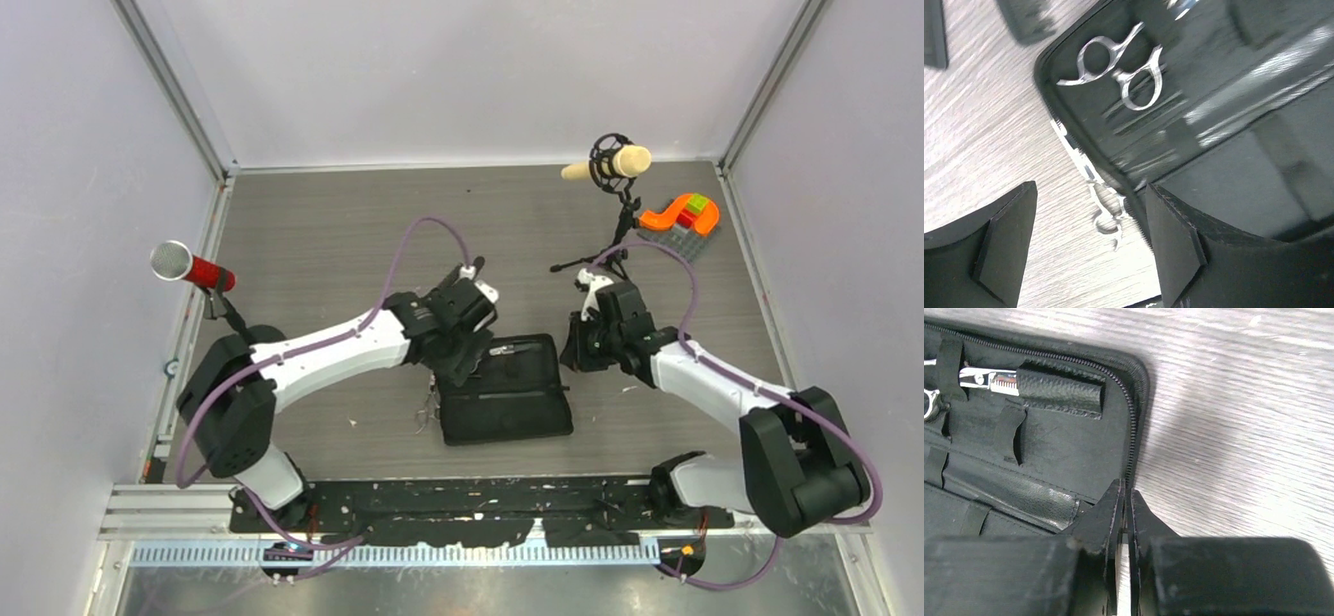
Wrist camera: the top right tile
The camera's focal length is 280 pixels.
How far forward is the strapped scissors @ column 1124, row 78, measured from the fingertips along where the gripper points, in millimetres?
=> 74
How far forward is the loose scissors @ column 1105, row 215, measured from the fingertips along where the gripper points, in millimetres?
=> 34
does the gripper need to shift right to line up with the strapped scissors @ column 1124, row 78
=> yes
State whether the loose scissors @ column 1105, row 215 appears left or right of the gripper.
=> right
